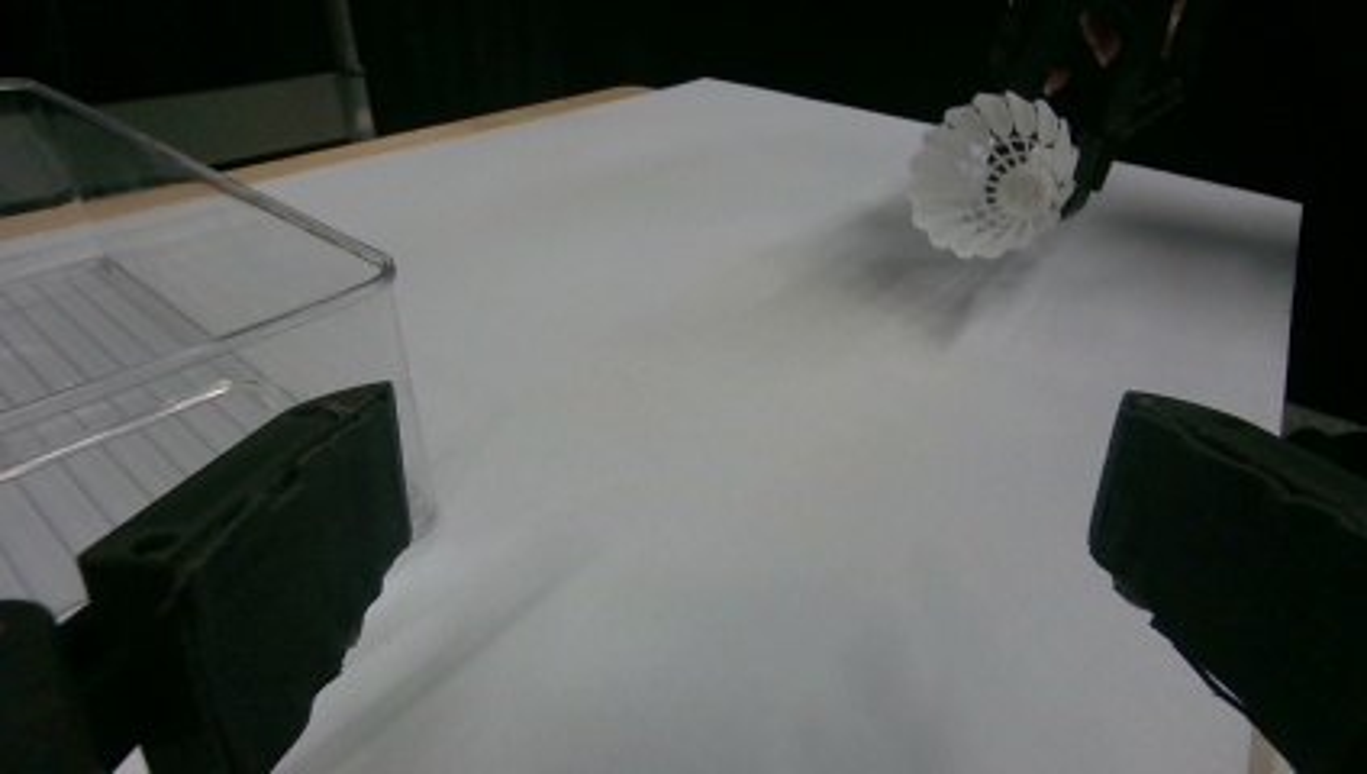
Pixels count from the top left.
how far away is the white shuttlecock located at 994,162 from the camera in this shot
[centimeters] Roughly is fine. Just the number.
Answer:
29
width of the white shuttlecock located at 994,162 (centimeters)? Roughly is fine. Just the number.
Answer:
7
